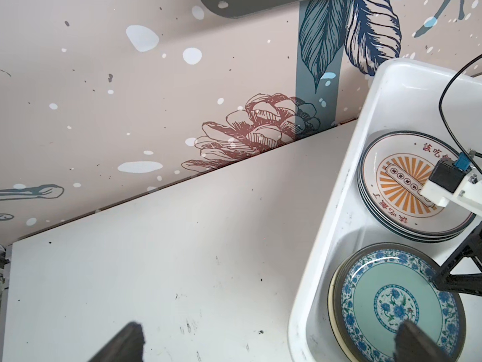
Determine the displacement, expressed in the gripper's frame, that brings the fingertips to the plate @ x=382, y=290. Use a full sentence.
The TCP reaches the plate @ x=382, y=290 after a tool-frame translation of 15.7 centimeters to the right, 21.3 centimeters down and 20.8 centimeters forward.

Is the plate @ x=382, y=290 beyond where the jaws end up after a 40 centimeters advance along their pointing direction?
no

